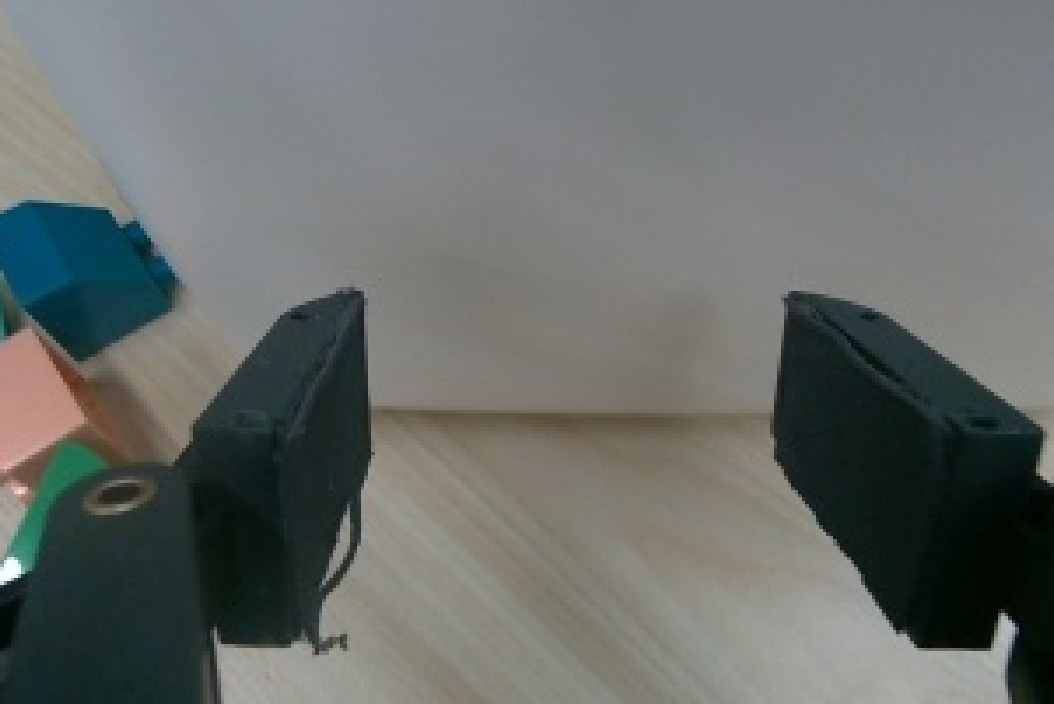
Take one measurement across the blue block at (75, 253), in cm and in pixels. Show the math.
Real span: about 4.0 cm
Edge pixels: (48, 205), (123, 335)
Span in the image = sqrt((123 - 48)^2 + (335 - 205)^2) = 150 px
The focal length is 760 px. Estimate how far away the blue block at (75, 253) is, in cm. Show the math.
Depth = focal length * real span / span in the image = 760 * 4.0 / 150 = 20.3 cm
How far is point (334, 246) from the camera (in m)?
0.13
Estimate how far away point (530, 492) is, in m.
0.20
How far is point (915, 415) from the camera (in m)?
0.07
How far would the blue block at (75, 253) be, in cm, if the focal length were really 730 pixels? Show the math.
Depth = focal length * real span / span in the image = 730 * 4.0 / 150 = 19.5 cm
